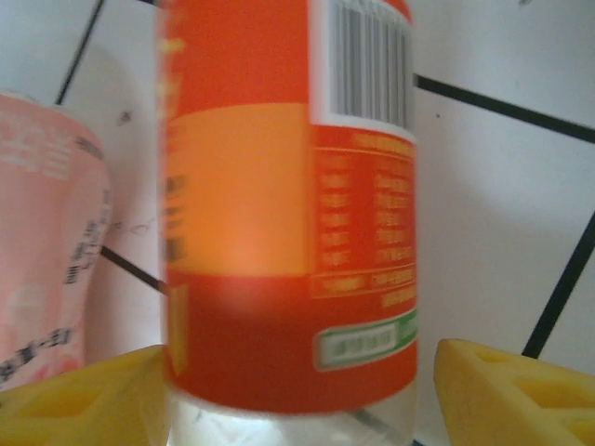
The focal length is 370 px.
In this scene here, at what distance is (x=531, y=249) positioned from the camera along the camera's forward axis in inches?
3.96

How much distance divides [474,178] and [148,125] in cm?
11.9

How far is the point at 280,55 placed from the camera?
0.059 m

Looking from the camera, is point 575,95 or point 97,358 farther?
point 97,358

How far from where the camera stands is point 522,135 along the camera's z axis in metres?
0.104

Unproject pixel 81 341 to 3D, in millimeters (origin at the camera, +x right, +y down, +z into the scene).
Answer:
(-70, 37, 118)

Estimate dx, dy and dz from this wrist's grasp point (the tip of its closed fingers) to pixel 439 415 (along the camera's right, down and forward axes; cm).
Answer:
(3.9, 2.0, 1.1)

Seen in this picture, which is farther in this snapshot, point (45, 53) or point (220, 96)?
point (45, 53)

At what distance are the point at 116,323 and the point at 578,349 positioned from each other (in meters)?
0.150

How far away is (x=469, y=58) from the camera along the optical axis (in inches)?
4.32

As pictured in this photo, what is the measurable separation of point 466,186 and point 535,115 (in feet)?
0.088

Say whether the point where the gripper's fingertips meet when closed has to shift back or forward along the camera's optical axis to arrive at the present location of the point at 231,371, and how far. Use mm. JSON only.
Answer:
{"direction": "back", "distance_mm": 32}

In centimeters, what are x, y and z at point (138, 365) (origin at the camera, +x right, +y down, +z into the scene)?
(-3.4, 2.9, 7.7)

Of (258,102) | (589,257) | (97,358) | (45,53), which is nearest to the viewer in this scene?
(258,102)

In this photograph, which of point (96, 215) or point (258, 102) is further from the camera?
point (96, 215)

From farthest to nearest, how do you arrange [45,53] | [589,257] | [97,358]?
[45,53], [97,358], [589,257]

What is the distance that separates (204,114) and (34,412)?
0.060 metres

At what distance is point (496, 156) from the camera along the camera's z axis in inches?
4.14

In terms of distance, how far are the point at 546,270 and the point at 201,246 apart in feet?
0.302

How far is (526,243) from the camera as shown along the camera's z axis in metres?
0.101

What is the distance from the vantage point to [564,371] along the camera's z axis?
0.231ft

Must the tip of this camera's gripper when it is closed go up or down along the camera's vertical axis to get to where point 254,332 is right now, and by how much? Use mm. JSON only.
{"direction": "up", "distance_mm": 17}

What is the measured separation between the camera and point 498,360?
77mm

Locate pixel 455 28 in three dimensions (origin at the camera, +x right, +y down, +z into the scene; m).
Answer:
(0.048, -0.061, 0.112)

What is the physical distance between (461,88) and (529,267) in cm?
5.5

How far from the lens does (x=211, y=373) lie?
0.207 ft

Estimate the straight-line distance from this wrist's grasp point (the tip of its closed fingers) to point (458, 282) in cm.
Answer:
5.0
